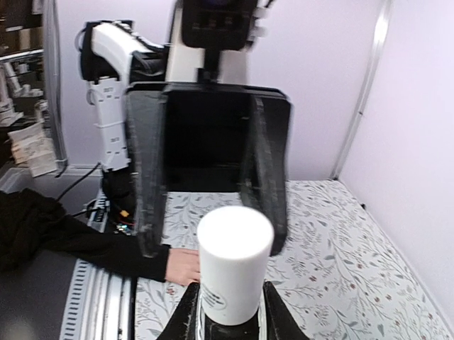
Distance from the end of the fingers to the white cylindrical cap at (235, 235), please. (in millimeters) It measures 63mm.
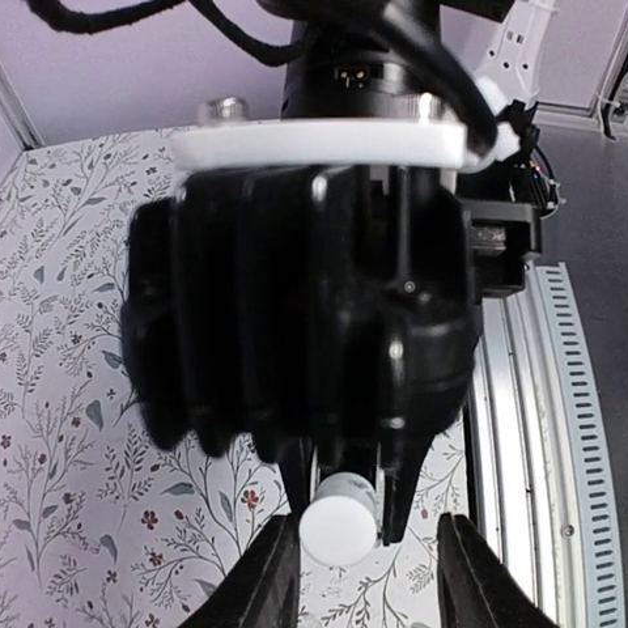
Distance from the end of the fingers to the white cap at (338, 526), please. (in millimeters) It measures 17mm.
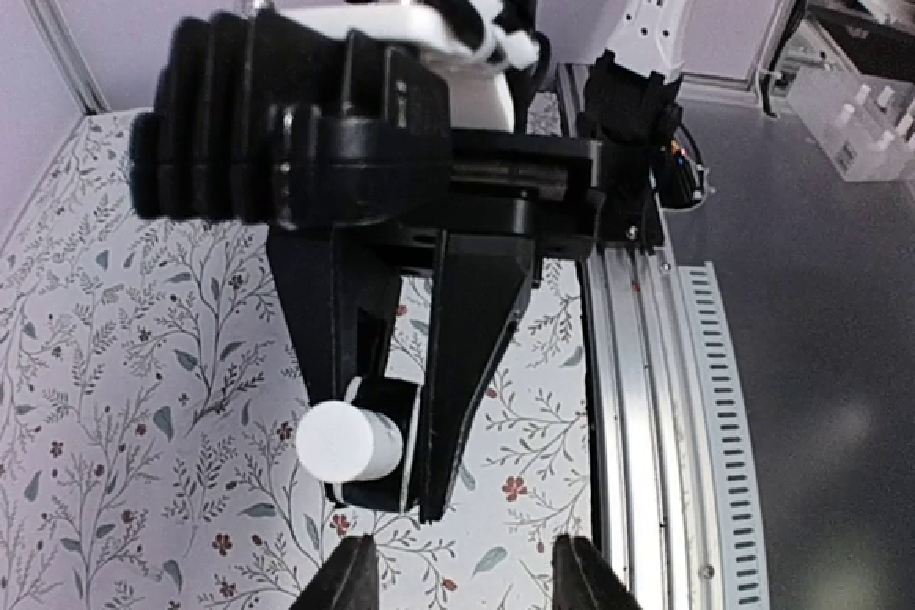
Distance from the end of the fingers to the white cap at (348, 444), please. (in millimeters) It measures 32mm.
